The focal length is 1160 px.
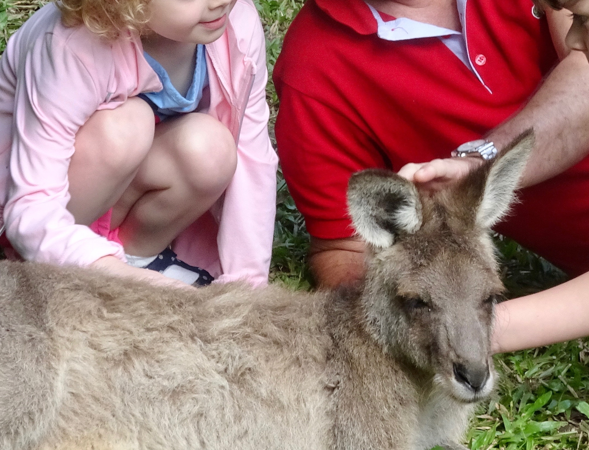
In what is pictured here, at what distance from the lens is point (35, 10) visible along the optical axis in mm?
5895

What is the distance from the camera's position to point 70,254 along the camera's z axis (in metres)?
3.66

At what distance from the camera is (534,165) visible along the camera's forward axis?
378 cm

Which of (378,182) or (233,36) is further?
(233,36)

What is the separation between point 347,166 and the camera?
4311mm

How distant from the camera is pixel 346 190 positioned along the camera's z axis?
3.93m

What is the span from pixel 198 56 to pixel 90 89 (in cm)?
50

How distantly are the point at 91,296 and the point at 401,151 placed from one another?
1.38 m

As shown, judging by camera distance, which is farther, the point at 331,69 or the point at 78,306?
the point at 331,69

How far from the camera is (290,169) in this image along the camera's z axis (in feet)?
14.2

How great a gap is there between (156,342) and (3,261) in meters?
0.55

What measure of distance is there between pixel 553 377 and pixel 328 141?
3.85ft

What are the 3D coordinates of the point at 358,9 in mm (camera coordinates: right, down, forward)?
(231, -782, 4154)

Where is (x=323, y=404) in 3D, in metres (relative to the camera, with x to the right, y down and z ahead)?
(0.09, 0.53, 3.50)

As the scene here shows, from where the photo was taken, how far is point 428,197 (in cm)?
341

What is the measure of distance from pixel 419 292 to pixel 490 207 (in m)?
0.34

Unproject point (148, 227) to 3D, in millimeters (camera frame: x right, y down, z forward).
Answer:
(-540, 6, 4316)

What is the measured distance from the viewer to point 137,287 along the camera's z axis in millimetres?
3569

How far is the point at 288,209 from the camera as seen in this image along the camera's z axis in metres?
5.10

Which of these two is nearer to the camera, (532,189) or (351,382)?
(351,382)

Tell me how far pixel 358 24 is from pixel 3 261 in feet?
4.94
